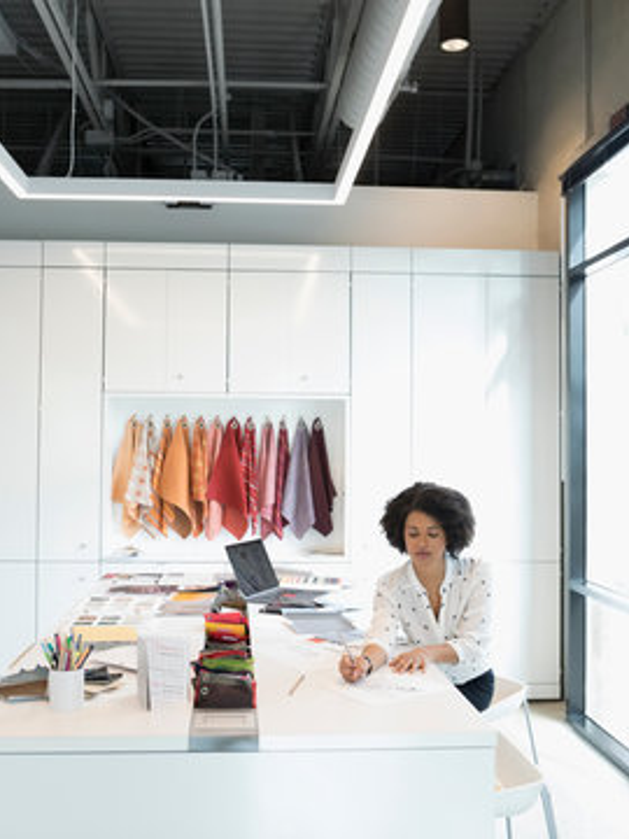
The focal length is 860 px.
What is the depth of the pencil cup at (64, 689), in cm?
226.0
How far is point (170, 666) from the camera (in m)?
2.29
